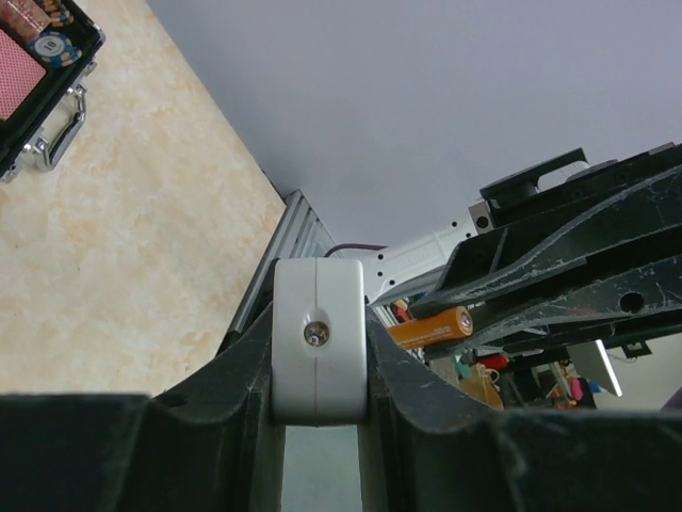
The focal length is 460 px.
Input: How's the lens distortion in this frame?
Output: It's strong, with the wide-angle lens stretching things noticeably toward the edges.
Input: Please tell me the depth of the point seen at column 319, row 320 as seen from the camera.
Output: ~0.095 m
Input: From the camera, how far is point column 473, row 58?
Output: ~0.728 m
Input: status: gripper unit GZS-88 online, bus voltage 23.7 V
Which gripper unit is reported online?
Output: Unit GZS-88
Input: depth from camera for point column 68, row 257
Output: ~0.423 m
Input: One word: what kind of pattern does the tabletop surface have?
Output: Marbled
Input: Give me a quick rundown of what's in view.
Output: A wide-angle view looks down at a beige table, with part of an open black case holding poker chips and a red-patterned card back at the upper left. A white block with a screw in it sits between dark gripper parts at the bottom center. On the right there's black and white mechanical hardware with an orange cylinder, a plain grey wall above, and colorful clutter in the background.
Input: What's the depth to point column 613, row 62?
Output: ~0.705 m
